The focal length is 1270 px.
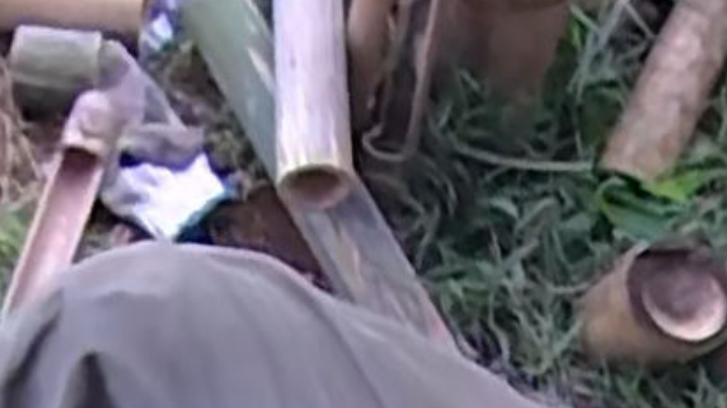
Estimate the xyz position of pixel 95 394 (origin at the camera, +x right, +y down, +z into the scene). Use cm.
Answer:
(-10.9, 7.7, 51.3)

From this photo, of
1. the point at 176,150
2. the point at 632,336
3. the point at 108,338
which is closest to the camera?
the point at 108,338

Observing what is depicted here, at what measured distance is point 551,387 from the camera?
2.940 ft

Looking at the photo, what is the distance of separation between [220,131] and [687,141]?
381mm

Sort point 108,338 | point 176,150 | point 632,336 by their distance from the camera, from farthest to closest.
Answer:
point 176,150, point 632,336, point 108,338

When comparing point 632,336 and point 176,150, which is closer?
point 632,336

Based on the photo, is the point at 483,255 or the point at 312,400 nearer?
the point at 312,400

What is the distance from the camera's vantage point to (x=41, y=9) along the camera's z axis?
3.474 ft

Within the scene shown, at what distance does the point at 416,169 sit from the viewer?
0.963m

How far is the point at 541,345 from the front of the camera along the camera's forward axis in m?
0.903

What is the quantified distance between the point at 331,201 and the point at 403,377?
331 millimetres

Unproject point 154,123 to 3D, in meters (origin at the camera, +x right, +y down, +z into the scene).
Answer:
(-0.160, -0.061, 0.967)

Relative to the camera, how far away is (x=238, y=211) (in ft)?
3.066

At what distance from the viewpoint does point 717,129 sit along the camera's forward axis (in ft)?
3.473

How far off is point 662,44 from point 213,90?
37.5 cm

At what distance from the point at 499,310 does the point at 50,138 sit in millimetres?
367

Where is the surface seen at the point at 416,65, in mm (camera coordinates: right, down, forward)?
(39, -103, 947)

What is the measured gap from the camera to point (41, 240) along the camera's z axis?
0.898 meters

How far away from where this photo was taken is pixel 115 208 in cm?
94.1

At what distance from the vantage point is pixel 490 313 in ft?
2.950

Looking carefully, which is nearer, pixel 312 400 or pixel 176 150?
pixel 312 400

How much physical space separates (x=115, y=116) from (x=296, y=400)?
46.8 centimetres

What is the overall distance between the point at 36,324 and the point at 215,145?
446 mm
